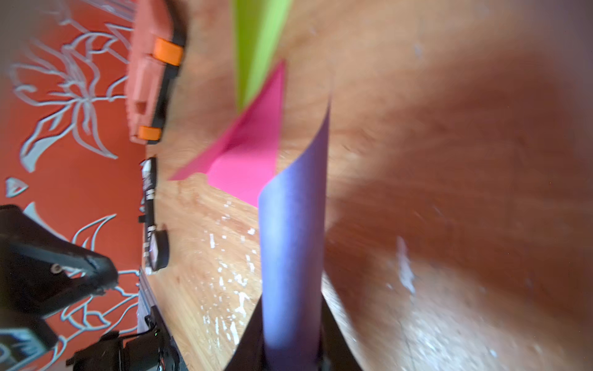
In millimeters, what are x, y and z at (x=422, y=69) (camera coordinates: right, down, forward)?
(74, -59, 117)

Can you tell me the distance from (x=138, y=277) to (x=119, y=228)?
0.573 ft

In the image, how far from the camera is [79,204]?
23.16 inches

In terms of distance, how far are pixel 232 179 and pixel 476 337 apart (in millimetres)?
242

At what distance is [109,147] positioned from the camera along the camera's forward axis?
62.4cm

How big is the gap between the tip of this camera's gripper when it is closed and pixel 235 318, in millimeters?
199

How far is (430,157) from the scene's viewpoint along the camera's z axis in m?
0.113

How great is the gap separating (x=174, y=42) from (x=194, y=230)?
320 mm

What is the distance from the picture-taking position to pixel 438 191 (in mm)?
110

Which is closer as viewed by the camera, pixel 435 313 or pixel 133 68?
pixel 435 313

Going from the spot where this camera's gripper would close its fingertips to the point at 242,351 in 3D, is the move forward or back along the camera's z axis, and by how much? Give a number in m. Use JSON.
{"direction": "back", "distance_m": 0.033}

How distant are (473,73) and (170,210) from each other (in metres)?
0.509

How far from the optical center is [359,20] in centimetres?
14.4

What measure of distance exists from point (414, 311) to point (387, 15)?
0.548 feet

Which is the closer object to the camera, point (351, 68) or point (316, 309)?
point (316, 309)

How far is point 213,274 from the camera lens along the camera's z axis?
11.59 inches

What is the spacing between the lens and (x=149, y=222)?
54.8 centimetres

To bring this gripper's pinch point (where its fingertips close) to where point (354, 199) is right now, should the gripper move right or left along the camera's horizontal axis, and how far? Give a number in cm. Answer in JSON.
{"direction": "right", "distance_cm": 4.3}

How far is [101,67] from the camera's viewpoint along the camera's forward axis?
1.969ft

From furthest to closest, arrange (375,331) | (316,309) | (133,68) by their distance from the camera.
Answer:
(133,68), (375,331), (316,309)

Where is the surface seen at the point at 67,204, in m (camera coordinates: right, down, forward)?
(-0.616, 0.059, 0.572)

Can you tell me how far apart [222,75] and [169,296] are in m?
0.432

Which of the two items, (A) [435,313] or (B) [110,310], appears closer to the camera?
(A) [435,313]

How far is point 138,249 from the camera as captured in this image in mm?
693

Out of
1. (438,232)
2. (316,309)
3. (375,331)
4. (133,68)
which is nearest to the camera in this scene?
(316,309)

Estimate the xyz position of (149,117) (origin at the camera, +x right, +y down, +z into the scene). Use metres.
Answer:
(-0.312, -0.132, 0.458)

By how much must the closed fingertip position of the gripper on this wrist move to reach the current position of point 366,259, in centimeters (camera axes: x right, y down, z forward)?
(4.9, -0.3, 4.2)
